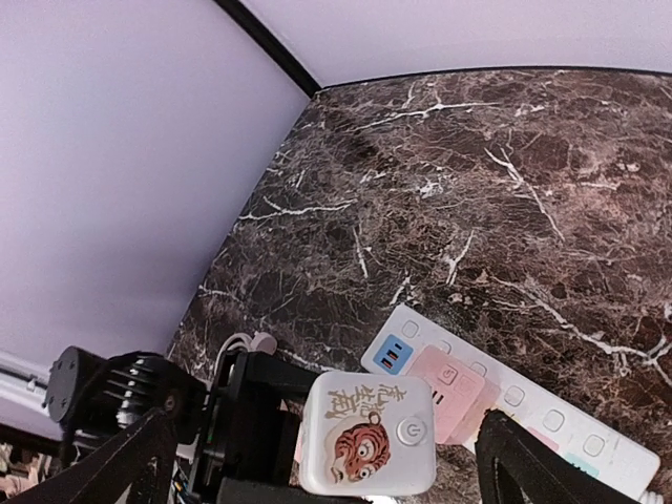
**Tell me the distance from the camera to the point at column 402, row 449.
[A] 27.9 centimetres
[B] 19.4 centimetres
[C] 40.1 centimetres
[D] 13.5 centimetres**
D

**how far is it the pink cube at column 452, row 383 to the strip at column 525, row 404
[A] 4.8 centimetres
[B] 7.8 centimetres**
B

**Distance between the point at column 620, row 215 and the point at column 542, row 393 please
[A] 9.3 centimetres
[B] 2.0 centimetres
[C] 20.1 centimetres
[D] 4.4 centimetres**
C

